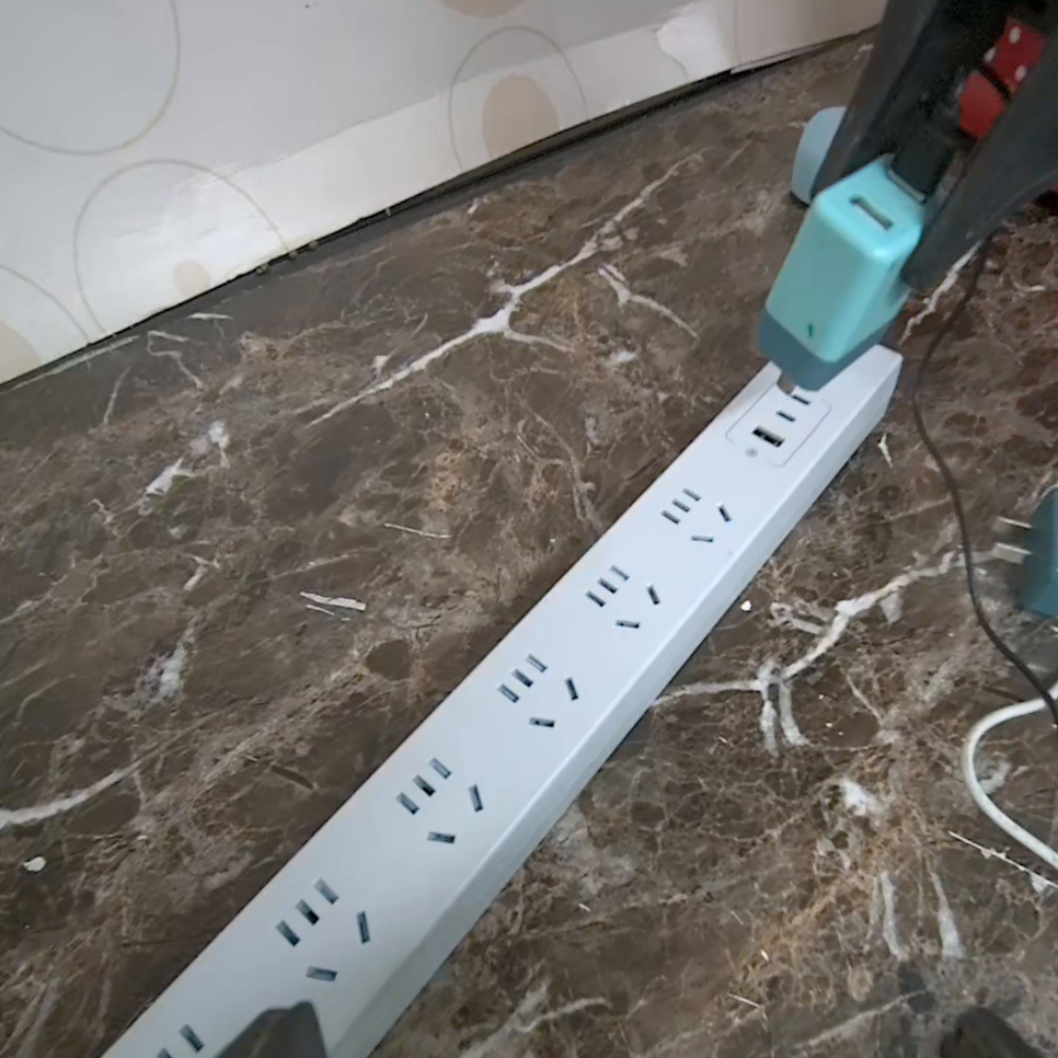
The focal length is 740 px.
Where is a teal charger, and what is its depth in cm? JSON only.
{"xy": [831, 279], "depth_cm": 19.2}
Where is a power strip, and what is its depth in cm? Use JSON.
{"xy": [494, 748], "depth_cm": 21.9}
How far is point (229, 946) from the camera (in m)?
0.191
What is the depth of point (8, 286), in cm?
35.8
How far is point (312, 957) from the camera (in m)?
0.189
